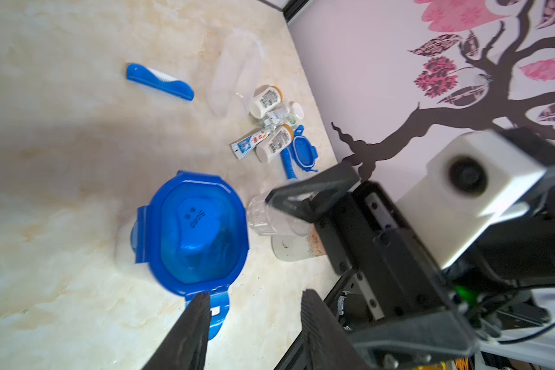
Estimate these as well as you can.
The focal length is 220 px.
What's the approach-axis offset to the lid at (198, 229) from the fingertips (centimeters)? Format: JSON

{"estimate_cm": 6.8}

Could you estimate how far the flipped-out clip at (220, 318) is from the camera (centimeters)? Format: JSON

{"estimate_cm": 15.8}

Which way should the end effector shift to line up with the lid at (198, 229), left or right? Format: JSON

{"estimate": "left"}

